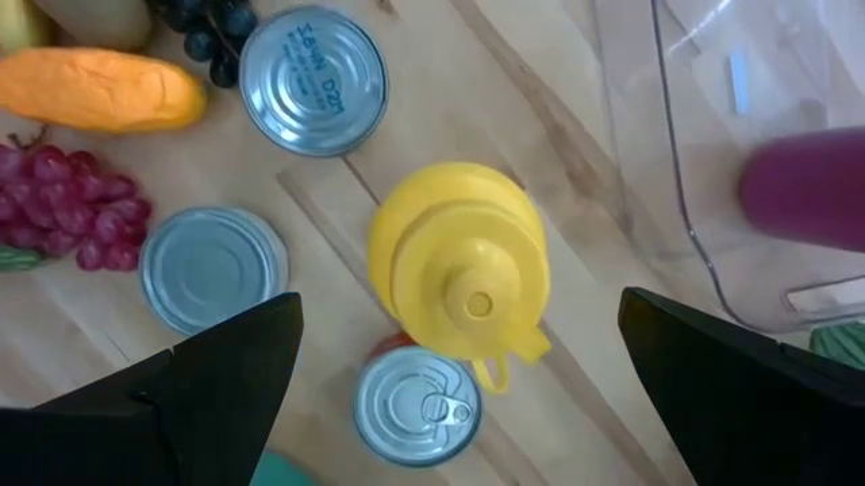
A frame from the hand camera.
### To push the yellow bottle at (457, 243) toward the purple plastic bottle at (803, 177), which side of the yellow bottle at (457, 243) does my hand go on, right or left, from the camera's view?
left

### A lid slides in horizontally and hides the yellow bottle at (457, 243) only after hiding the purple plastic bottle at (803, 177). From which side of the image does it enter: right or left?
right

